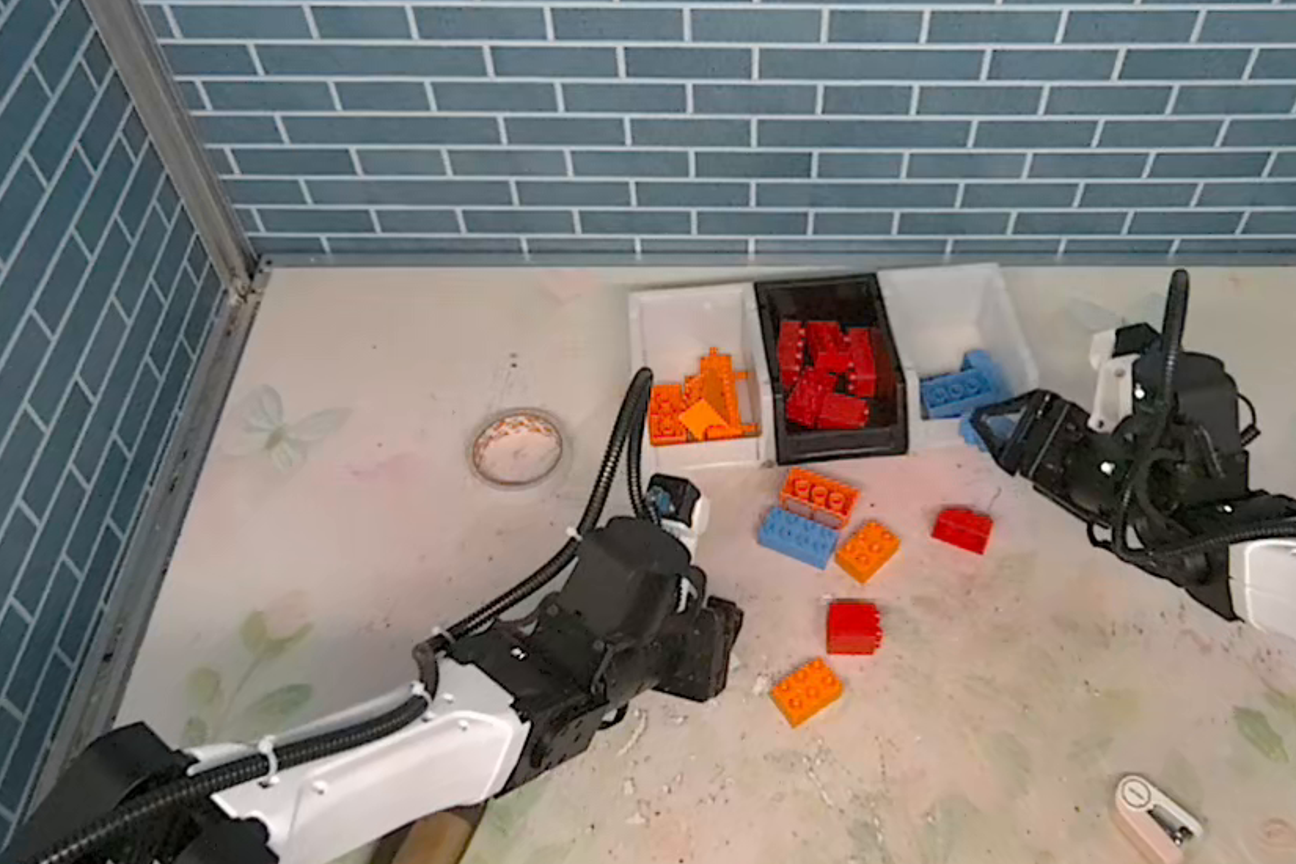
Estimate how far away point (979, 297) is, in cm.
114.0
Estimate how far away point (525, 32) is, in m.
1.055
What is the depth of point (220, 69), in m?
1.087
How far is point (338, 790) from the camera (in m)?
0.502
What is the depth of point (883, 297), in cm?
110.1
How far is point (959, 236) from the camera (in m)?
1.263
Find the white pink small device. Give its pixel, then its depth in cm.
(1153, 819), 84.6 cm
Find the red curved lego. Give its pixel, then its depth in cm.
(951, 525), 102.0 cm
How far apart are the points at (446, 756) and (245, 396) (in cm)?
67.2
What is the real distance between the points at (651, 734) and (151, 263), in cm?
66.4
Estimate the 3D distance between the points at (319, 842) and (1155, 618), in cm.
71.4
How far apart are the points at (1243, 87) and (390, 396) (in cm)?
87.0
